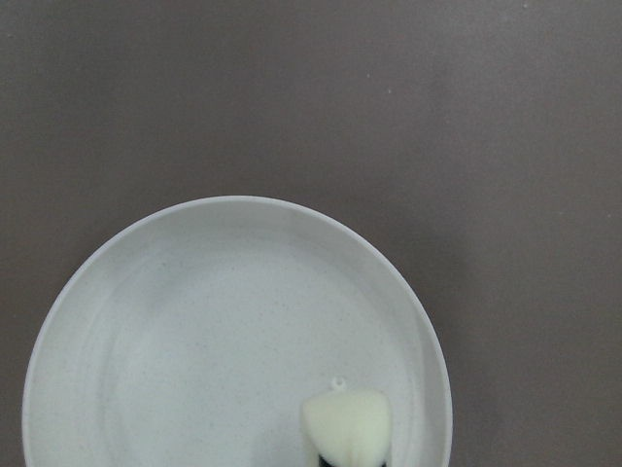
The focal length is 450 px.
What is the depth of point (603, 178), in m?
0.233
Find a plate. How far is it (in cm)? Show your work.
Position in the image: (185, 345)
Endpoints: (41, 331), (432, 331)
Span in the image = 432 - 41 = 391 px
Physical span ≈ 18.4 cm
Distance from the camera = focal length * physical span / span in the image = 450 * 18.4 / 391 = 21.2 cm
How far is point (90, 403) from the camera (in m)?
0.226
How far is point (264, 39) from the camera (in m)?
0.252
